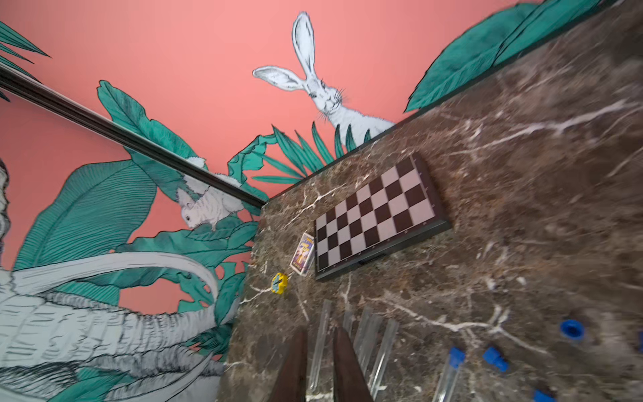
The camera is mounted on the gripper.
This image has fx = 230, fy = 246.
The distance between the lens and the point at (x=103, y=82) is 56.2 centimetres.
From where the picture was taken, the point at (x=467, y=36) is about 38.7 centimetres away.
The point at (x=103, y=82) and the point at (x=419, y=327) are 85.4 centimetres apart.
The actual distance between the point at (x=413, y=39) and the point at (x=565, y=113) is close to 24.9 centimetres.
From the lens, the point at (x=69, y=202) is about 58.1 centimetres away.
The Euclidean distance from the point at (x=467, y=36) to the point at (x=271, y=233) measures 67.6 centimetres.
